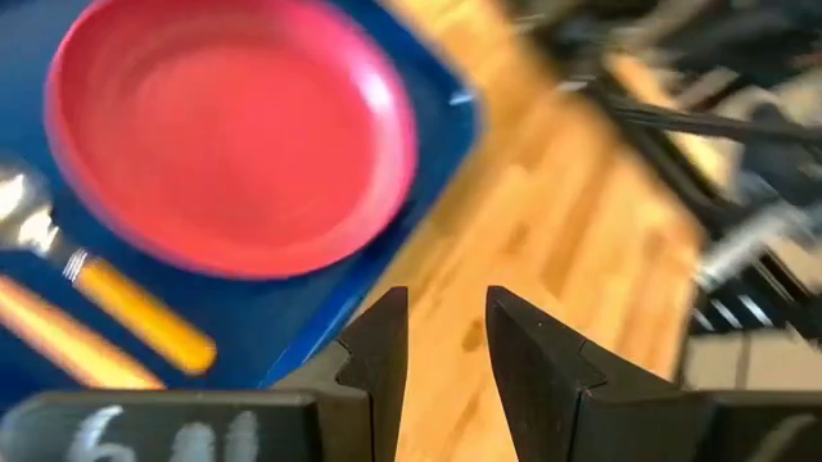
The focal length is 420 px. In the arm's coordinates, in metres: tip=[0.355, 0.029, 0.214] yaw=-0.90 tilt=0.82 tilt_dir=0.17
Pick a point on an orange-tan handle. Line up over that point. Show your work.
Orange-tan handle: pixel (75, 348)
Going straight down, the gripper lands at: (282, 357)
Error right in the picture ≈ -0.121 m
Error up in the picture ≈ 0.000 m
Picture right, in the arm's axes = (cos(yaw), sin(yaw)) = (cos(-0.90), sin(-0.90)) = (0.622, -0.783)
Picture up, in the arm's axes = (-sin(yaw), cos(yaw)) = (0.783, 0.622)
Move = error right · picture right + error up · picture up = -0.121 · (0.622, -0.783) + 0.000 · (0.783, 0.622) = (-0.075, 0.095) m
New position = tip + move = (0.355, 0.029) + (-0.075, 0.095) = (0.280, 0.124) m
Length of the move = √((-0.075)² + 0.095²) = 0.121 m
Lined up already (within 0.02 m)? 0.121 ≥ 0.02, so no
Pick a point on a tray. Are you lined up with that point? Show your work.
Tray: pixel (272, 320)
Going straight down, the gripper lands at: (282, 357)
Error right in the picture ≈ -0.010 m
Error up in the picture ≈ 0.026 m
Picture right, in the arm's axes = (cos(yaw), sin(yaw)) = (cos(-0.90), sin(-0.90)) = (0.622, -0.783)
Picture up, in the arm's axes = (-sin(yaw), cos(yaw)) = (0.783, 0.622)
Move = error right · picture right + error up · picture up = -0.010 · (0.622, -0.783) + 0.026 · (0.783, 0.622) = (0.014, 0.024) m
New position = tip + move = (0.355, 0.029) + (0.014, 0.024) = (0.369, 0.053) m
Length of the move = √(0.014² + 0.024²) = 0.028 m
Lined up (within 0.02 m)? 0.028 ≥ 0.02, so no
